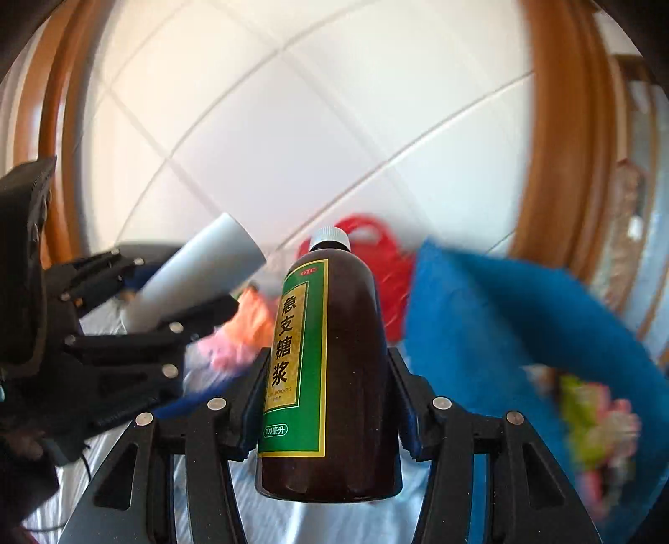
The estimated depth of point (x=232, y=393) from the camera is 7.7 cm.
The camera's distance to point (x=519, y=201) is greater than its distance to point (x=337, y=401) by 49.3 cm.
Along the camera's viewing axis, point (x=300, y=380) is 8.2 cm out.
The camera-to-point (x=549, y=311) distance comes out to 43.6 cm.
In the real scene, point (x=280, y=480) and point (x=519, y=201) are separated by 81.5 cm, point to point.
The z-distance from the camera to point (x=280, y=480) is 6.3 cm.
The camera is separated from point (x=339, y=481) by 6.0 cm.
